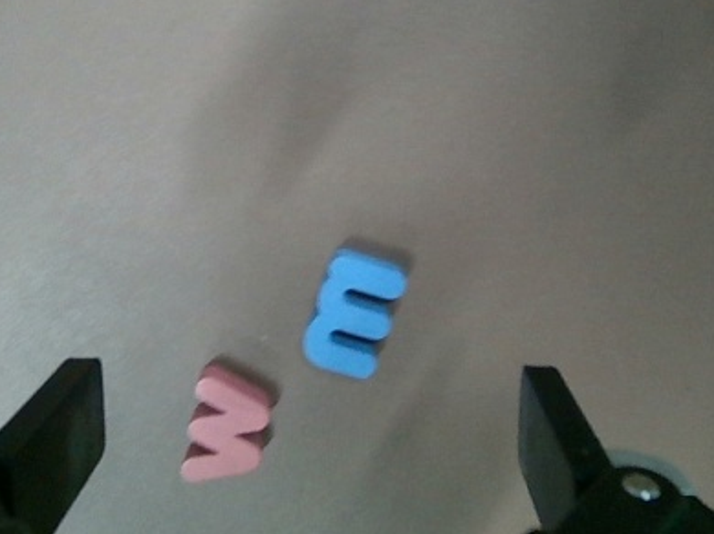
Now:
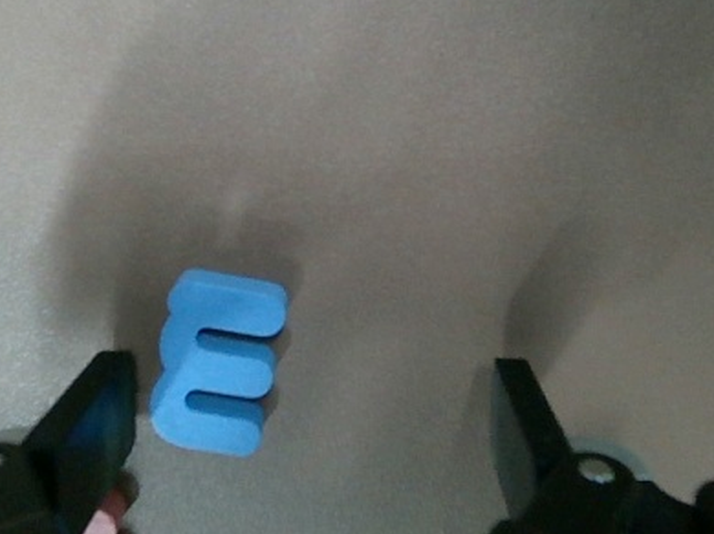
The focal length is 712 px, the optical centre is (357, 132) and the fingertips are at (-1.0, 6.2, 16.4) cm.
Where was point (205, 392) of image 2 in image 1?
[343, 332]
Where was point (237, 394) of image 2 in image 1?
[364, 336]
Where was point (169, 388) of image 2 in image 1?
[320, 326]
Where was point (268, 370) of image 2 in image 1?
[387, 322]
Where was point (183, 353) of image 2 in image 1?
[333, 304]
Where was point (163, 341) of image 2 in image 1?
[322, 294]
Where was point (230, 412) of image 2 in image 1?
[357, 348]
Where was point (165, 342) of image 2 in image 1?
[323, 296]
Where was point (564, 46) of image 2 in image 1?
[607, 130]
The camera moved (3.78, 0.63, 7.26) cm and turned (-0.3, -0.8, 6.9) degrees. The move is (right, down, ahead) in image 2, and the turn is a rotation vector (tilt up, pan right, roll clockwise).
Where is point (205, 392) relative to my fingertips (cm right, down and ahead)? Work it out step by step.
Match in image 1: (343, 332)
Lens distortion: small
Corrected for the turn = (343, 332) rotated by (0.3, 0.8, -6.9) degrees = (377, 328)
Parallax in x = 377 - 205 = 172 px
Pixels from centre = 377 - 357 = 20 px
Depth = (focal length * move right - pixels from centre * move ahead) / parallax = (712 * 3.78 - 20 * 7.26) / 172 = (2691.36 - 145.2) / 172 = 2546.16 / 172 = 14.8 cm
Right of the camera = (x - centre x) * depth / focal length = (205 - 357) * 14.8 / 712 = -3.2 cm
Down from the camera = (y - centre y) * depth / focal length = (392 - 132) * 14.8 / 712 = 5.4 cm
From the fingertips = (right, down, depth) - fingertips = (-3.2, 5.4, 14.8) - (-1.0, 6.2, 16.4) = (-2.2, -0.8, -1.6) cm
Between the fingers? maybe
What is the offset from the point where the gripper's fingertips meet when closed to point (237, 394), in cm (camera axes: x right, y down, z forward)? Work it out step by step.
Match in image 1: (364, 336)
Lens distortion: small
Corrected for the turn = (364, 336) rotated by (0.3, 0.8, -6.9) degrees = (398, 329)
Parallax in x = 398 - 237 = 161 px
Pixels from centre = 398 - 357 = 41 px
Depth = (focal length * move right - pixels from centre * move ahead) / parallax = (712 * 3.78 - 41 * 7.26) / 161 = (2691.36 - 297.66) / 161 = 2393.7 / 161 = 14.9 cm
Right of the camera = (x - centre x) * depth / focal length = (237 - 357) * 14.9 / 712 = -2.5 cm
Down from the camera = (y - centre y) * depth / focal length = (394 - 132) * 14.9 / 712 = 5.5 cm
From the fingertips = (right, down, depth) - fingertips = (-2.5, 5.5, 14.9) - (-1.0, 6.2, 16.4) = (-1.5, -0.7, -1.5) cm
Between the fingers? yes
